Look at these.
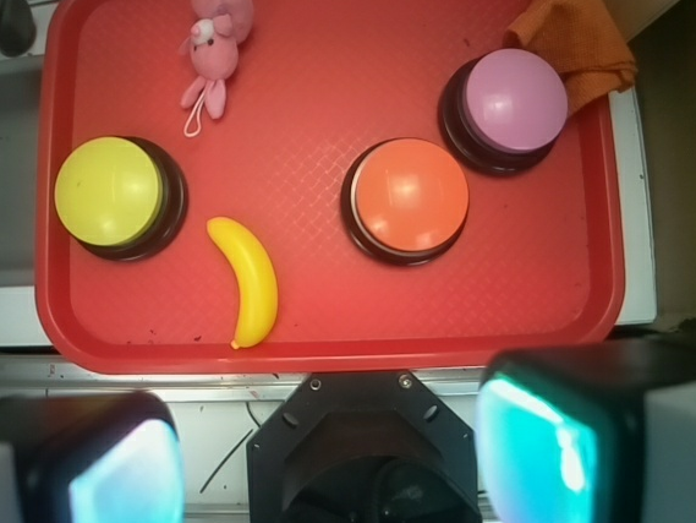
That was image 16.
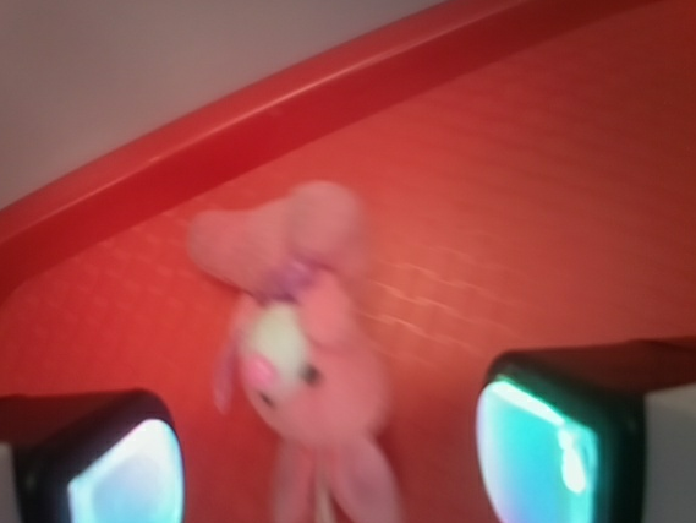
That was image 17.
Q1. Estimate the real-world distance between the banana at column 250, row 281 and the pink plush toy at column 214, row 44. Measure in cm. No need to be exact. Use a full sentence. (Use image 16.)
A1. The vector from the banana at column 250, row 281 to the pink plush toy at column 214, row 44 has a length of 16 cm.

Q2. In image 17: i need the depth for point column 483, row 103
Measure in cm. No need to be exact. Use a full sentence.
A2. Measured from the camera, point column 483, row 103 is 14 cm away.

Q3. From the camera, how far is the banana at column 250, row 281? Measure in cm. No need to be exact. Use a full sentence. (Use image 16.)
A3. The distance between the camera and the banana at column 250, row 281 comes out to 26 cm.

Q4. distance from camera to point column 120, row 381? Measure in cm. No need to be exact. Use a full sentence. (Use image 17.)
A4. In camera coordinates, point column 120, row 381 has a depth of 12 cm.

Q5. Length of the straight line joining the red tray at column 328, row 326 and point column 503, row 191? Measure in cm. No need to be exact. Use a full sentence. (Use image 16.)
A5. The real-world distance between the red tray at column 328, row 326 and point column 503, row 191 is approximately 16 cm.

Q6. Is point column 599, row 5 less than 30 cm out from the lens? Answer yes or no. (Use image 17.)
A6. Yes.

